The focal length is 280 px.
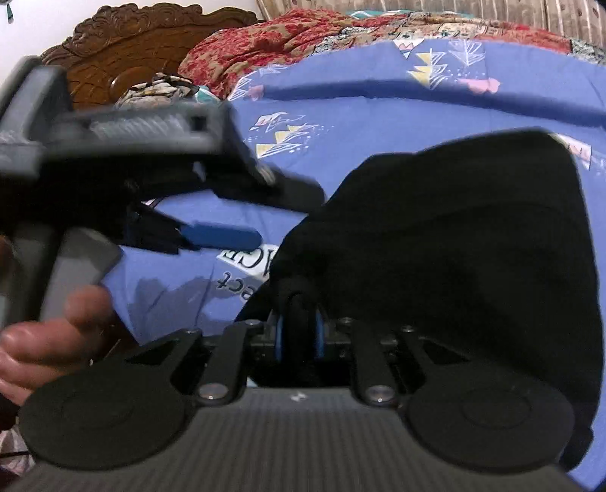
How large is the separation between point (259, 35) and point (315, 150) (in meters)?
0.763

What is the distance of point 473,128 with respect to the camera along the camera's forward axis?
0.353 metres

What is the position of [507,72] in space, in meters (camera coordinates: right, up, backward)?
(0.407, 0.325, -0.349)

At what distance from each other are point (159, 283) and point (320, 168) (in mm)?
243

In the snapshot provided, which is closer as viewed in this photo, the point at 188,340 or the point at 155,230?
the point at 188,340

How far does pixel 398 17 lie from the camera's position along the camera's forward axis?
31.68 inches

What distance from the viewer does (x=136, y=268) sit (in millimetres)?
309

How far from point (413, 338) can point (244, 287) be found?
189mm

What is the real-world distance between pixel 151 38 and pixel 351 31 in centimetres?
81.8

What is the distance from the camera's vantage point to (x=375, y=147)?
372mm

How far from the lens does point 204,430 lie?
1.68 inches

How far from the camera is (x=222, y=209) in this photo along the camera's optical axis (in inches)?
13.71

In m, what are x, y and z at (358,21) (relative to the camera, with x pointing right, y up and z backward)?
(0.262, 0.936, -0.900)

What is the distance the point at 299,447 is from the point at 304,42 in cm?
102.7

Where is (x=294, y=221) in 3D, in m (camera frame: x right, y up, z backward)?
(-0.002, 0.020, -0.292)

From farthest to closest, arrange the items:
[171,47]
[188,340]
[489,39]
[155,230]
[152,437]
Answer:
1. [171,47]
2. [489,39]
3. [155,230]
4. [188,340]
5. [152,437]

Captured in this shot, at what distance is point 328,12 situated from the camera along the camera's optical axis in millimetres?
945

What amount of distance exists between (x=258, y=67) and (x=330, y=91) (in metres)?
0.400

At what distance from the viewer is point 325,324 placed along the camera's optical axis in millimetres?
98

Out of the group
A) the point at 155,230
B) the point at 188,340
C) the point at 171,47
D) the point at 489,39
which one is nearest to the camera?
the point at 188,340

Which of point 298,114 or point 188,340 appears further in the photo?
point 298,114

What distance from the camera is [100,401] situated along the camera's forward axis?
43 millimetres
